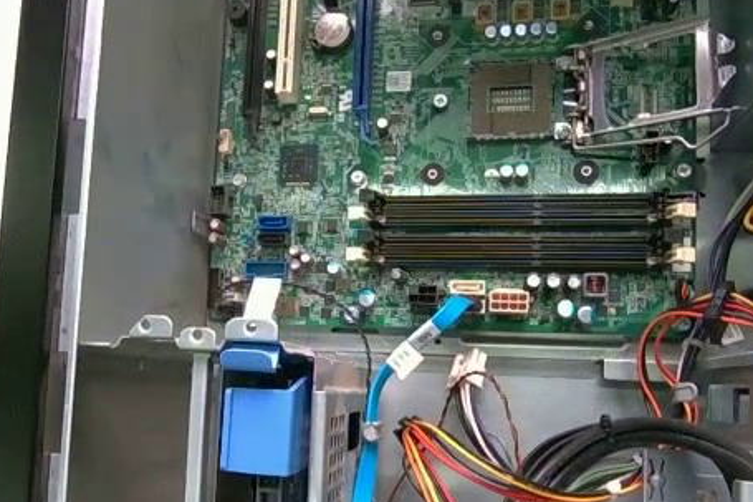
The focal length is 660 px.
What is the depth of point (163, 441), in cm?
32.5
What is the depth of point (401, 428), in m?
0.317
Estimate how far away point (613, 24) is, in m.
0.326
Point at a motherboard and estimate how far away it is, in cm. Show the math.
Location: (422, 83)
Opposite edges: (221, 123), (691, 133)
Size in pixels = √((691 - 221)² + (133 - 123)²) = 470 px
True size ≈ 24.1 cm
Distance = focal length · true size / size in pixels = 660 · 24.1 / 470 = 33.8 cm
